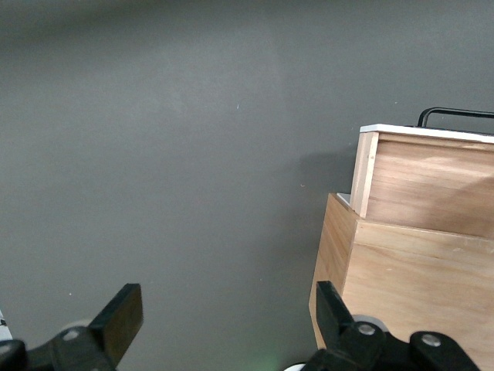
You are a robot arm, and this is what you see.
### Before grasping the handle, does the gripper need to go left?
No

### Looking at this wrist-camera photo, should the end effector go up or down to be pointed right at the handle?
Up

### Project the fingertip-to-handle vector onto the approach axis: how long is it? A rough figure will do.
Approximately 0.27 m

